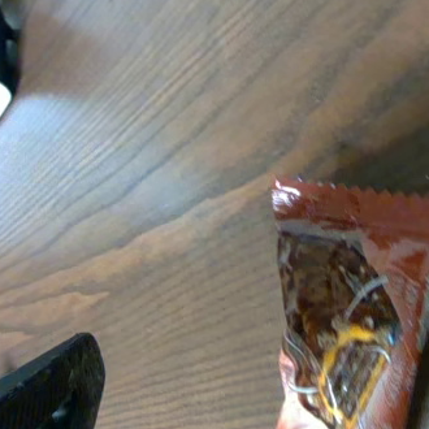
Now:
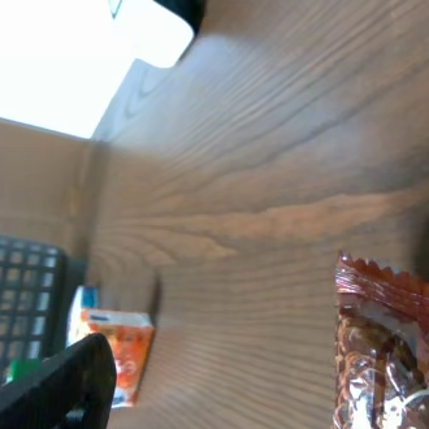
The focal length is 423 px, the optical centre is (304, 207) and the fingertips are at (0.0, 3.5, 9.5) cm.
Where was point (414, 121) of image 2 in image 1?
[256, 120]
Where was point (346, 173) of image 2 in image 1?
[207, 180]
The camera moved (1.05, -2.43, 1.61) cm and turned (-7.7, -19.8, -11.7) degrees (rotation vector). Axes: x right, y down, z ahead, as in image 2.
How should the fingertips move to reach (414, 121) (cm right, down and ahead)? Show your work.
Match in image 1: (256, 120)
Lens distortion: small
Without the rotation = (256, 120) rotated by (7.7, 19.8, 11.7) degrees = (431, 62)
Parallax in y = 62 - 121 = -59 px
Pixels from centre = 62 - 207 = -145 px
Depth = (focal length * move down - pixels from centre * move ahead) / parallax = (423 * (-2.43) - (-145) * 1.61) / (-59) = (-1027.89 - (-233.45)) / (-59) = -794.44 / (-59) = 13.5 cm
Right of the camera = (x - centre x) * depth / focal length = (414 - 304) * 13.5 / 423 = 3.5 cm
Down from the camera = (y - centre y) * depth / focal length = (121 - 207) * 13.5 / 423 = -2.7 cm
Offset = (right, down, depth) - fingertips = (3.5, -2.7, 13.5) - (0.0, 3.5, 9.5) = (3.5, -6.2, 4.0) cm
Is that point where the fingertips would close? no
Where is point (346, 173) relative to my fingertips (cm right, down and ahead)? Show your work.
Match in image 1: (207, 180)
Lens distortion: small
Without the rotation = (207, 180) rotated by (7.7, 19.8, 11.7) degrees = (367, 118)
Parallax in y = 118 - 173 = -55 px
Pixels from centre = 118 - 207 = -89 px
Depth = (focal length * move down - pixels from centre * move ahead) / parallax = (423 * (-2.43) - (-89) * 1.61) / (-55) = (-1027.89 - (-143.29)) / (-55) = -884.6 / (-55) = 16.1 cm
Right of the camera = (x - centre x) * depth / focal length = (346 - 304) * 16.1 / 423 = 1.6 cm
Down from the camera = (y - centre y) * depth / focal length = (173 - 207) * 16.1 / 423 = -1.3 cm
Offset = (right, down, depth) - fingertips = (1.6, -1.3, 16.1) - (0.0, 3.5, 9.5) = (1.6, -4.8, 6.6) cm
Is that point where the fingertips would close? no
